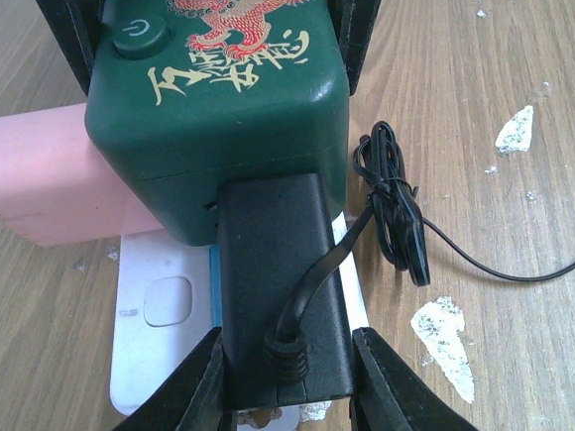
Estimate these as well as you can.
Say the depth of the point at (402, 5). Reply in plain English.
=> Roughly 21.2 cm from the viewpoint.
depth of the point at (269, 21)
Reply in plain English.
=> Approximately 8.6 cm.
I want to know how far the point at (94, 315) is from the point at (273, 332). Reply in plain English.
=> That's roughly 11.2 cm.
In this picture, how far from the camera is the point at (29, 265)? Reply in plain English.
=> Approximately 17.2 cm.
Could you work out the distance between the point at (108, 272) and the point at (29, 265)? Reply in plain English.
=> It's about 3.9 cm.
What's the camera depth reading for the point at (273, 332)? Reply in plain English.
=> About 7.5 cm from the camera.
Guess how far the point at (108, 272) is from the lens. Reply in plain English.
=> Somewhere near 16.4 cm.
